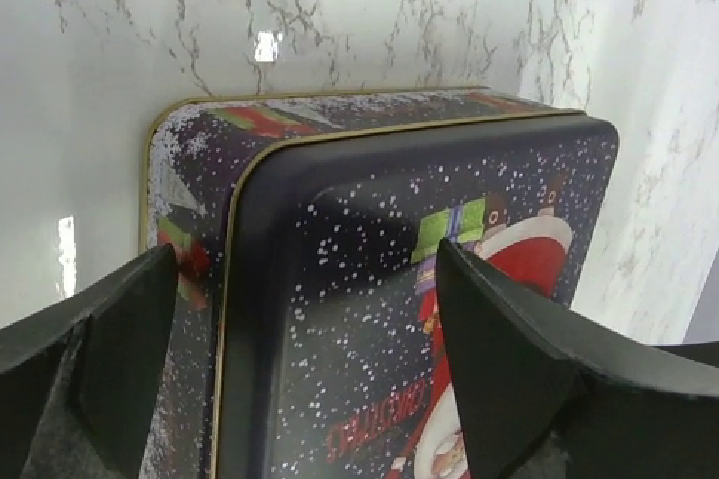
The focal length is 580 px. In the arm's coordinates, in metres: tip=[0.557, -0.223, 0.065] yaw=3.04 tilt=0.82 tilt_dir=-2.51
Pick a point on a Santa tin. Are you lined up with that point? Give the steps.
Santa tin: at (306, 211)
Where the gripper would land, going straight down: (302, 252)
Error right in the image ≈ -0.012 m
Error up in the image ≈ 0.021 m
Image right, in the arm's axes = (cos(yaw), sin(yaw)) = (cos(3.04), sin(3.04)) = (-0.995, 0.101)
Image up, in the arm's axes = (-sin(yaw), cos(yaw)) = (-0.101, -0.995)
Move = error right × image right + error up × image up = -0.012 × (-0.995, 0.101) + 0.021 × (-0.101, -0.995) = (0.010, -0.022) m
New position = tip + move = (0.557, -0.223) + (0.010, -0.022) = (0.567, -0.245) m
Distance to move = √(0.010² + (-0.022)²) = 0.024 m
Lined up (within 0.02 m)? 0.024 ≥ 0.02, so no
